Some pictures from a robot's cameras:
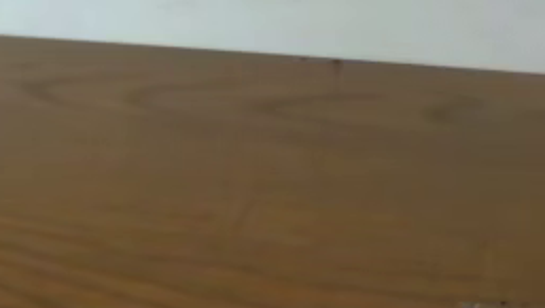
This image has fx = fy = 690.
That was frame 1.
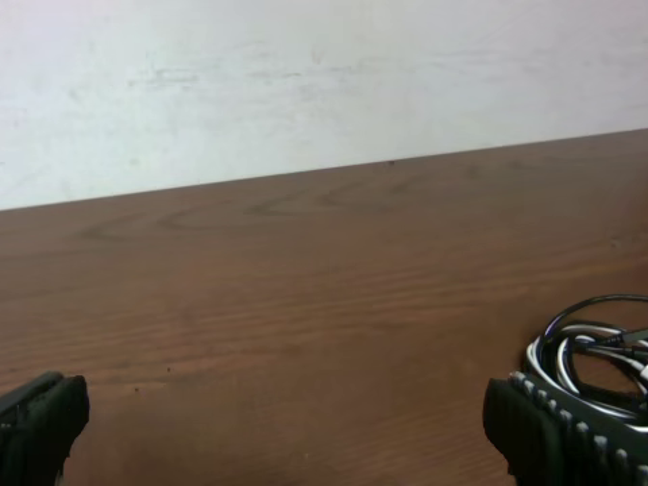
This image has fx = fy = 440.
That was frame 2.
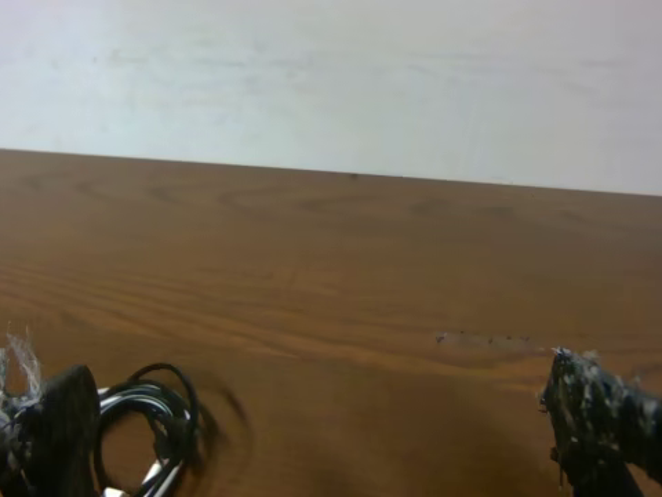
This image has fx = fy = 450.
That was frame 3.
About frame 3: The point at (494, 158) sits 56.3 centimetres from the camera.
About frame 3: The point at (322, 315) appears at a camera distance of 36.4 centimetres.
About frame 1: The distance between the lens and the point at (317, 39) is 59.8 centimetres.
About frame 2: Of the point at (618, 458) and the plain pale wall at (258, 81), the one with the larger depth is the plain pale wall at (258, 81).
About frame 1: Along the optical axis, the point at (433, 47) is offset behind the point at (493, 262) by 20.9 centimetres.
